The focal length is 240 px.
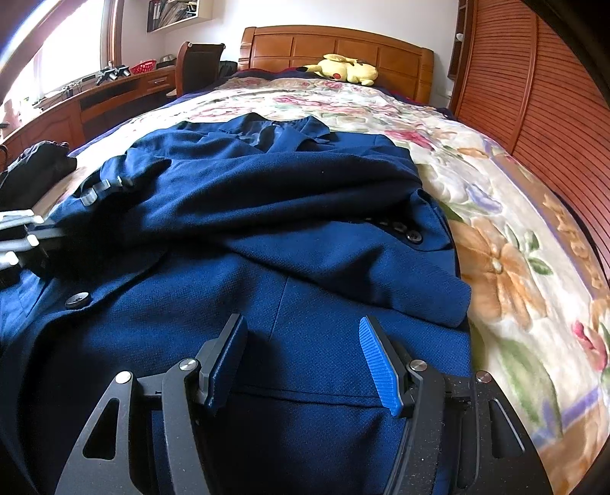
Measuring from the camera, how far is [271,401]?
91mm

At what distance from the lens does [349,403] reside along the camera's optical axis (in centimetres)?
9.1

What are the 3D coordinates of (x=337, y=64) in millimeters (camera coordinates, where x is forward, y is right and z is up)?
(1106, 224, 1252)

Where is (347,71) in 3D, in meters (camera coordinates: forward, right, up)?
(1.114, 0.285, 1.200)

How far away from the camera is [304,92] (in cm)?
100.7

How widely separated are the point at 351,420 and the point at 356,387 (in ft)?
0.055

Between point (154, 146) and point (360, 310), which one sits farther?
point (154, 146)

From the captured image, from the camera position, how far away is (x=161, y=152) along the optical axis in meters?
0.260

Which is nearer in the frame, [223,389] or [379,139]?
[223,389]

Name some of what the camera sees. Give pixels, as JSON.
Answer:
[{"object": "wooden headboard", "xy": [336, 42]}, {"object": "floral-print bed cover", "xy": [506, 243]}]

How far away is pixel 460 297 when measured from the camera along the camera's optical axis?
4.38 inches

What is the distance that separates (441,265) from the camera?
0.480ft

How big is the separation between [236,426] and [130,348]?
68 millimetres

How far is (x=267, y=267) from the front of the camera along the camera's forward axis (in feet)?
0.475

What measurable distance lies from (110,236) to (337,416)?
7.48 inches

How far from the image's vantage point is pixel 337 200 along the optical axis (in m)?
0.160

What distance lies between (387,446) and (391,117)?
2.919 ft
